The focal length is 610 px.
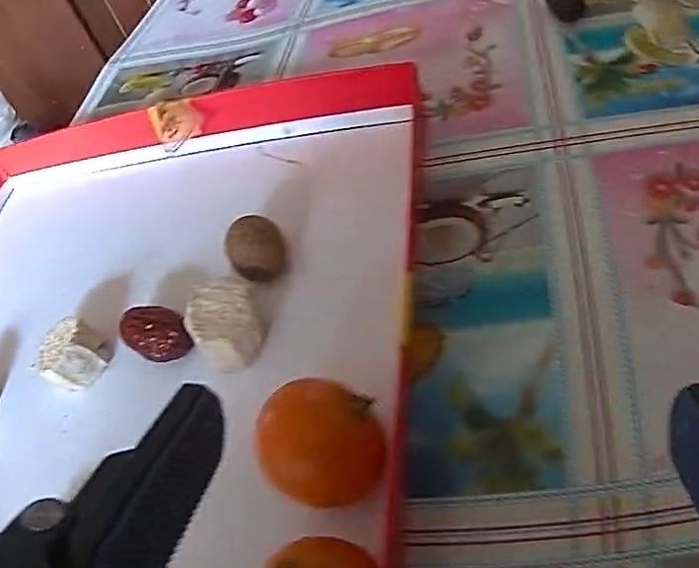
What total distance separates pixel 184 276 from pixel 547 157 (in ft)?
0.493

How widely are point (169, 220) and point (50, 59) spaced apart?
146.9 cm

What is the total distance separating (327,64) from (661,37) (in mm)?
176

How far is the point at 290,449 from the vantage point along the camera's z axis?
0.477 ft

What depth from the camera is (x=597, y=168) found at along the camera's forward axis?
210mm

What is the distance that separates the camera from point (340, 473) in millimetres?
144

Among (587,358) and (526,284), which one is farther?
(526,284)

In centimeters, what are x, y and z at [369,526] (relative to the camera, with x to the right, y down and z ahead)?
(0.4, 6.6, 15.7)

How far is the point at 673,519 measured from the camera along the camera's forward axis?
0.427 feet

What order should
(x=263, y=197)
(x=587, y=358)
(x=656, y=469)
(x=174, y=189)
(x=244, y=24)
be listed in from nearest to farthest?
(x=656, y=469) < (x=587, y=358) < (x=263, y=197) < (x=174, y=189) < (x=244, y=24)

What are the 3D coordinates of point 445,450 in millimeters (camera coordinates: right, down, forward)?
(26, 48, 167)

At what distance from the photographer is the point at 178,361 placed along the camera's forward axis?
0.209 metres

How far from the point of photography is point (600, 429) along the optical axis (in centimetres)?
15.3

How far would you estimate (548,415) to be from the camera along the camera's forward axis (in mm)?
162

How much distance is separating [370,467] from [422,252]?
0.299ft

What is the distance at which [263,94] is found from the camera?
0.262 meters

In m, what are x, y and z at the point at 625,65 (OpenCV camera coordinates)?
(0.122, -0.098, 0.239)

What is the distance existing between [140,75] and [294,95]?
0.569 feet

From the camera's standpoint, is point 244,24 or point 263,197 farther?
point 244,24

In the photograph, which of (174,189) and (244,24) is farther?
(244,24)

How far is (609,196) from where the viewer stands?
200 millimetres

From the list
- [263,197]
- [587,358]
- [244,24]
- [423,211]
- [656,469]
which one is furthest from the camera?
[244,24]

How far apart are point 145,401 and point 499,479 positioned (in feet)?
0.398
